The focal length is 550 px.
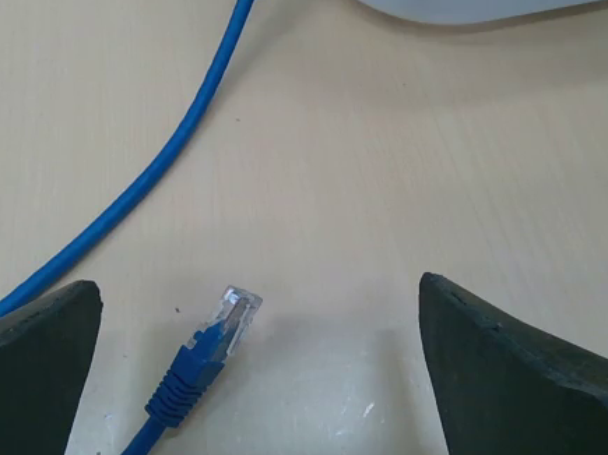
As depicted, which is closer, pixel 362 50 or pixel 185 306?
pixel 185 306

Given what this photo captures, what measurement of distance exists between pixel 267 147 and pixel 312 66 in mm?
45

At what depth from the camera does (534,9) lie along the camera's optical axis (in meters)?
0.236

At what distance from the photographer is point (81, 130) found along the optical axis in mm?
211

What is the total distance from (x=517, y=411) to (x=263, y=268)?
109mm

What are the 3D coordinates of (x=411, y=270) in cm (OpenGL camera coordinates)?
(3.6, -1.4, -19.0)

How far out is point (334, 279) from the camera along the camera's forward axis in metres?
0.188

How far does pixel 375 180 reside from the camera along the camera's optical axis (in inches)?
8.09

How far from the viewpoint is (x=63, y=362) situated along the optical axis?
0.124 m

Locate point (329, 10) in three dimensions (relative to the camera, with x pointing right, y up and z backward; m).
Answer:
(0.011, 0.096, -0.243)

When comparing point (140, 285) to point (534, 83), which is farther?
point (534, 83)

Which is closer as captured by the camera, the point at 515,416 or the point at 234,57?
the point at 515,416

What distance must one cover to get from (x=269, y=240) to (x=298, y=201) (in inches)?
0.74

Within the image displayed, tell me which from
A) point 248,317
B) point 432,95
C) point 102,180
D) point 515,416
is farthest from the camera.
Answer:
point 432,95

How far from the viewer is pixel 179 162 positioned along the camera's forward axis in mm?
206

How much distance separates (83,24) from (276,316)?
15.7 cm

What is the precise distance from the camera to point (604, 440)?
0.225 feet

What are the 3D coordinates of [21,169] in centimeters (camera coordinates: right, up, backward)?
(-10.7, 2.2, -20.2)

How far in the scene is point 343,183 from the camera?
0.671 ft

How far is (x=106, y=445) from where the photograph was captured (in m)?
0.161

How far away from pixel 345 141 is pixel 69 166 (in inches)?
4.15

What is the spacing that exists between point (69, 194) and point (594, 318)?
18.7 centimetres

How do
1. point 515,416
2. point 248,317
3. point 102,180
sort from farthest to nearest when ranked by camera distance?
point 102,180, point 248,317, point 515,416
